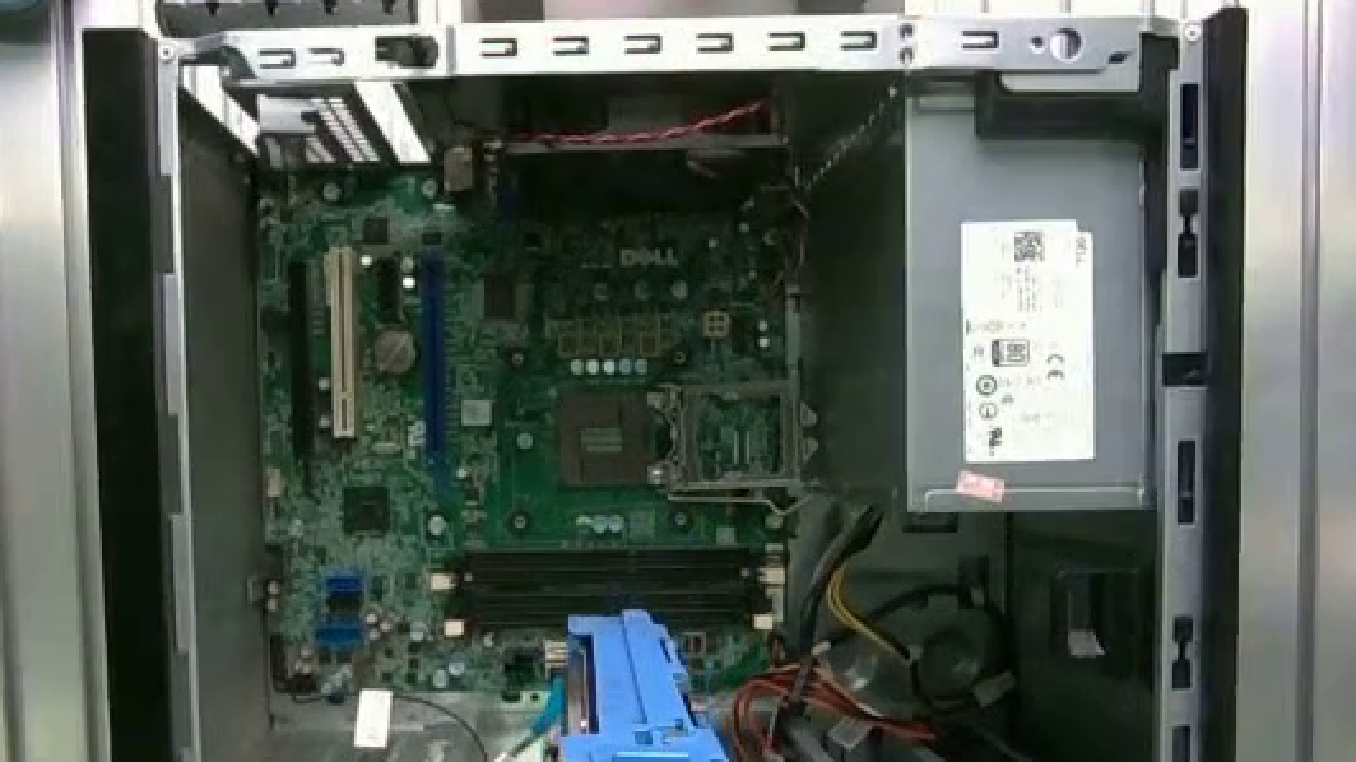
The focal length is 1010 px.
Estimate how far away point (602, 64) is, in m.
0.306
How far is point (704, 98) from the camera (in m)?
0.320
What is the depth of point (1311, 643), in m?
0.485
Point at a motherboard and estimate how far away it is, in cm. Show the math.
Position in the image: (533, 421)
Endpoints: (263, 433), (804, 433)
Apparent size = 804 − 263 = 541 px
True size ≈ 24.6 cm
Depth = focal length × true size ÷ apparent size = 1010 × 24.6 ÷ 541 = 45.9 cm
